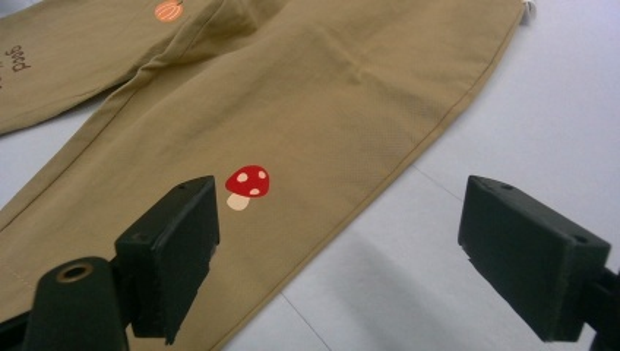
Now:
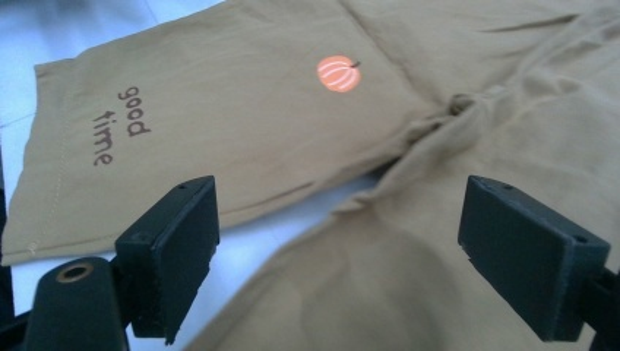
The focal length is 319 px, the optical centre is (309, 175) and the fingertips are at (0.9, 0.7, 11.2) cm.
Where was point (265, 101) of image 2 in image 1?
[116, 36]
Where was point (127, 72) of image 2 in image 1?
[12, 38]
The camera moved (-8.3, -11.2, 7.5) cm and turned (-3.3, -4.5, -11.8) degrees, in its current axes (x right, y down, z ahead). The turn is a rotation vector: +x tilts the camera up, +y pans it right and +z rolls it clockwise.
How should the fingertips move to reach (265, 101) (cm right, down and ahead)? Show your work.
Match in image 1: (116, 36)
Lens distortion: small
With the camera's turn undone = (116, 36) rotated by (3.3, 4.5, 11.8) degrees = (177, -14)
Parallax in y = -14 - 101 = -115 px
Pixels from centre = -14 - 175 = -189 px
Depth = (focal length * move down - pixels from centre * move ahead) / parallax = (319 * (-11.2) - (-189) * 7.5) / (-115) = (-3572.8 - (-1417.5)) / (-115) = -2155.3 / (-115) = 18.7 cm
Right of the camera = (x - centre x) * depth / focal length = (265 - 309) * 18.7 / 319 = -2.6 cm
Down from the camera = (y - centre y) * depth / focal length = (101 - 175) * 18.7 / 319 = -4.3 cm
From the fingertips = (right, down, depth) - fingertips = (-2.6, -4.3, 18.7) - (0.9, 0.7, 11.2) = (-3.5, -5.0, 7.5) cm
Between the fingers? no
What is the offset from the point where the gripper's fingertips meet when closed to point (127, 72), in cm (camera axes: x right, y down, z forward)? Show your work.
Match in image 1: (12, 38)
Lens distortion: small
With the camera's turn undone = (12, 38) rotated by (3.3, 4.5, 11.8) degrees = (81, -29)
Parallax in y = -29 - 72 = -101 px
Pixels from centre = -29 - 175 = -204 px
Depth = (focal length * move down - pixels from centre * move ahead) / parallax = (319 * (-11.2) - (-204) * 7.5) / (-101) = (-3572.8 - (-1530)) / (-101) = -2042.8 / (-101) = 20.2 cm
Right of the camera = (x - centre x) * depth / focal length = (127 - 309) * 20.2 / 319 = -11.5 cm
Down from the camera = (y - centre y) * depth / focal length = (72 - 175) * 20.2 / 319 = -6.5 cm
From the fingertips = (right, down, depth) - fingertips = (-11.5, -6.5, 20.2) - (0.9, 0.7, 11.2) = (-12.4, -7.2, 9.0) cm
Between the fingers? no
